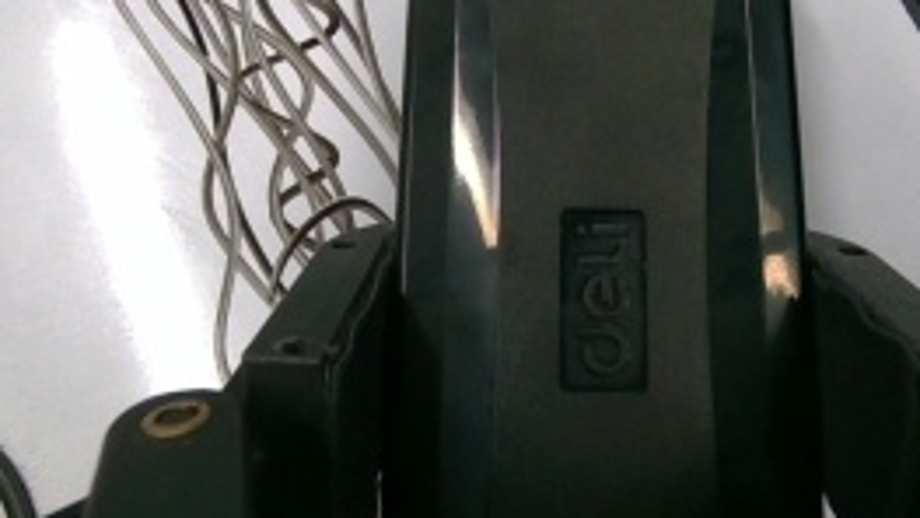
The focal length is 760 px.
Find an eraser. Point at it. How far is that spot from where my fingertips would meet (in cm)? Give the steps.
Where the fingertips would meet: pixel (569, 268), depth: about 11.2 cm
Eraser: pixel (592, 239), depth: about 7.9 cm
Ahead = object depth - fingertip depth = 7.9 - 11.2 = -3.3 cm
Right of the fingertips: about 0.0 cm
Down from the fingertips: about -0.5 cm
Distance = sqrt(ahead^2 + right^2 + down^2) = sqrt((-3.3)^2 + 0.0^2 + (-0.5)^2) = 3.3 cm
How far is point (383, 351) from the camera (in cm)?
7.7
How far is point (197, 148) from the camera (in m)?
0.12
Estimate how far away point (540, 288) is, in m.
0.08
